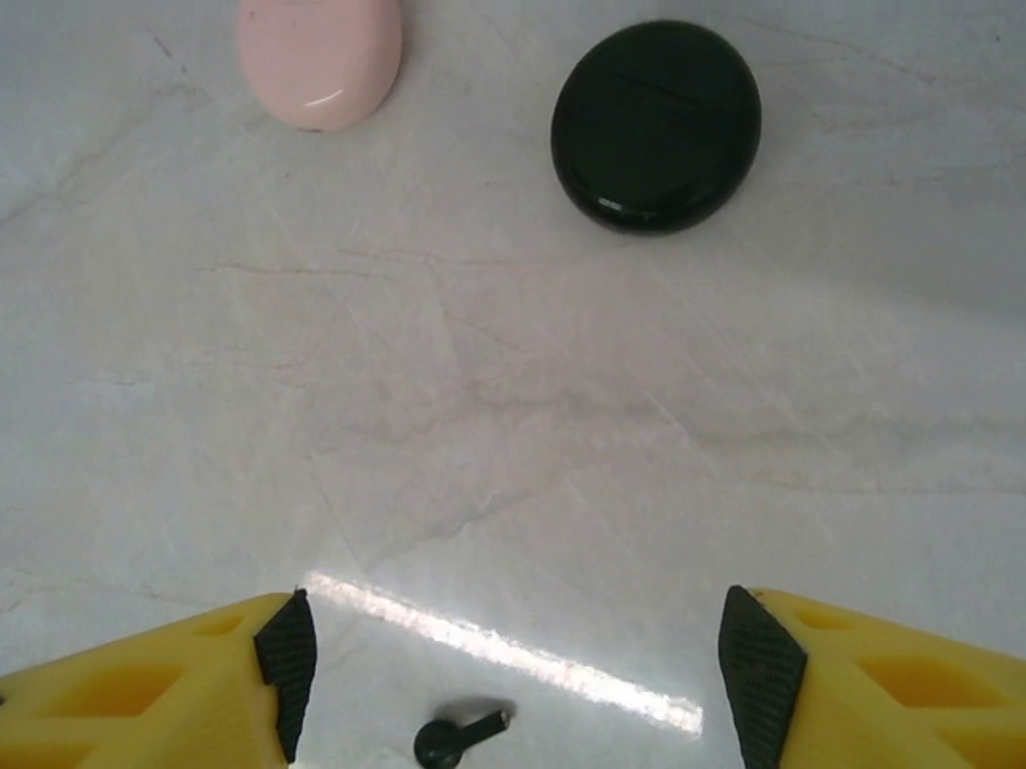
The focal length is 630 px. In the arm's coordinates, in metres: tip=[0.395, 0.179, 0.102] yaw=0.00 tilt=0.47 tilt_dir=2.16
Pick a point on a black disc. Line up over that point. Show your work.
Black disc: at (658, 120)
Where the gripper would land: (601, 488)
Gap right in the picture ~ 0.017 m
Gap up in the picture ~ 0.092 m
Picture right, in the arm's axes = (cos(yaw), sin(yaw)) = (cos(0.00), sin(0.00)) = (1.000, 0.000)
Picture up, in the arm's axes = (-sin(yaw), cos(yaw)) = (0.000, 1.000)
Move = gap right * picture right + gap up * picture up = 0.017 * (1.000, 0.000) + 0.092 * (0.000, 1.000) = (0.017, 0.092) m
New position = tip + move = (0.395, 0.179) + (0.017, 0.092) = (0.412, 0.271) m
Distance to move = sqrt(0.017**2 + 0.092**2) = 0.094 m
Lined up before moving (within 0.02 m)? 0.094 >= 0.02, so no
